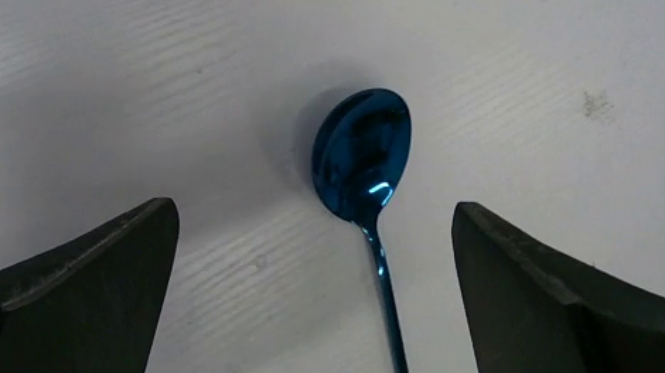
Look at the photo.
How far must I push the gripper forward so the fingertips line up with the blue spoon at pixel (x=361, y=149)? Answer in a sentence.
The gripper's remaining advance to be level with the blue spoon at pixel (x=361, y=149) is 3.3 centimeters.
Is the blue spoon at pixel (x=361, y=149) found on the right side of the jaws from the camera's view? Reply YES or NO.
YES
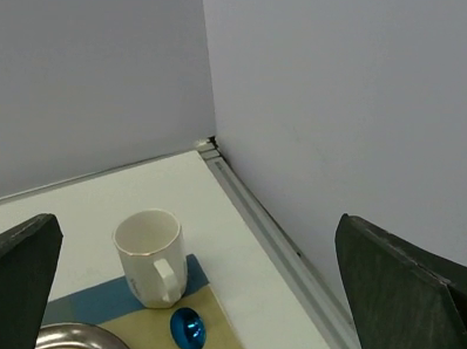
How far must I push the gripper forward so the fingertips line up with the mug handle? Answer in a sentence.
The gripper's remaining advance to be level with the mug handle is 15.2 centimeters.
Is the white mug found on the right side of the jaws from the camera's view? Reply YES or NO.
NO
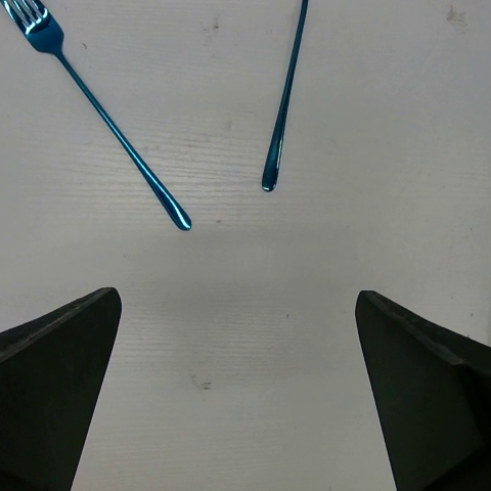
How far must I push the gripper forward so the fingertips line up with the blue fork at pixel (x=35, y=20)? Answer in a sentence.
The gripper's remaining advance to be level with the blue fork at pixel (x=35, y=20) is 21.7 centimeters.
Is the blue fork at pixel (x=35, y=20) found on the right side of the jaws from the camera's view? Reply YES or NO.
NO
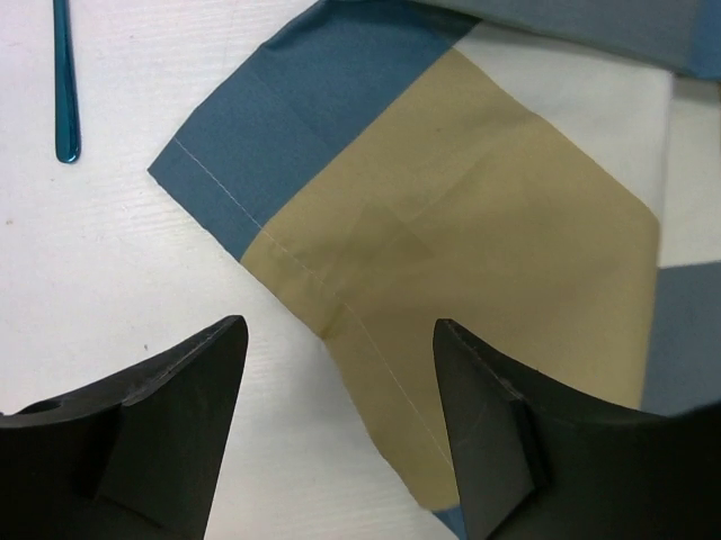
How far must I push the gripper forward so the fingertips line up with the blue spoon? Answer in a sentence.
The gripper's remaining advance to be level with the blue spoon is 12.1 centimeters.
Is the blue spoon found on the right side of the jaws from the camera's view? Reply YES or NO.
NO
